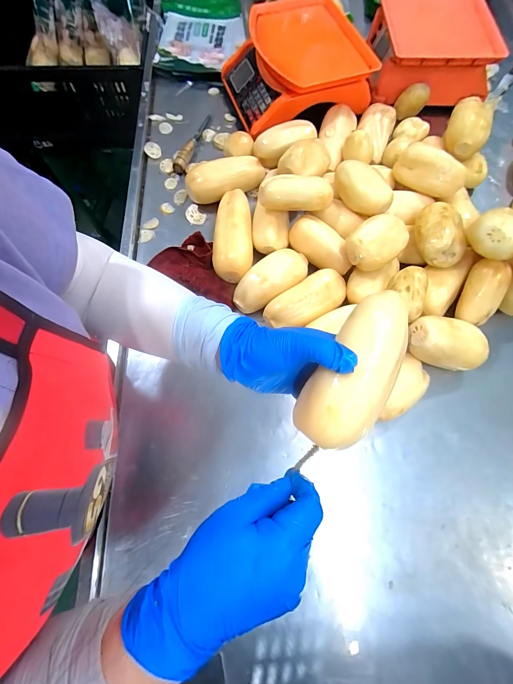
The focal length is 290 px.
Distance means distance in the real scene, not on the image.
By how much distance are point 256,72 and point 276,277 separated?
544 mm

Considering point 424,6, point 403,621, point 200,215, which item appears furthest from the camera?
point 424,6

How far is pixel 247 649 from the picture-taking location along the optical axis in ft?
1.279

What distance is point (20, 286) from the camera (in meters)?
0.195

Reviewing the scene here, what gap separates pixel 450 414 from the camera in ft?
1.627

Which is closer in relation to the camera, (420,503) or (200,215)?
(420,503)

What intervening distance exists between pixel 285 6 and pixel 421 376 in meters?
0.883

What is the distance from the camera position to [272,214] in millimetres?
559

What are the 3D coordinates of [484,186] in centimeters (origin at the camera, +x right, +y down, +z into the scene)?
(54.7, -37.3, 70.5)

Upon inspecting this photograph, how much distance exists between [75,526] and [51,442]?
7.3 centimetres

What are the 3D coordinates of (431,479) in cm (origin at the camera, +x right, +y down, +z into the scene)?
(28.0, 22.0, 47.0)

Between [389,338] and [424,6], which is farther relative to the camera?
[424,6]

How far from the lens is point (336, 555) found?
431 millimetres

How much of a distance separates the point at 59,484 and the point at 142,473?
0.285 metres

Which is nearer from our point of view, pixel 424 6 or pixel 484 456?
pixel 484 456

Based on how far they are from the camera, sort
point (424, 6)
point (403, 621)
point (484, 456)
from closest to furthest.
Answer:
point (403, 621) < point (484, 456) < point (424, 6)

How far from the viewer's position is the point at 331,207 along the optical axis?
22.06 inches

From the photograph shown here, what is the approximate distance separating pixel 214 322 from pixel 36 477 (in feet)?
0.571

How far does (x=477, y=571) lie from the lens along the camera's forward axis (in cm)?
42.7

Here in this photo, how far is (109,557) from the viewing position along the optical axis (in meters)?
0.416

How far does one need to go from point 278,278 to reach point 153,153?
1.445ft

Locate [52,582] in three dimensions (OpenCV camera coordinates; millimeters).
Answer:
(-138, 163, 200)

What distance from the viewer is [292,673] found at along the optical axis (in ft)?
1.261
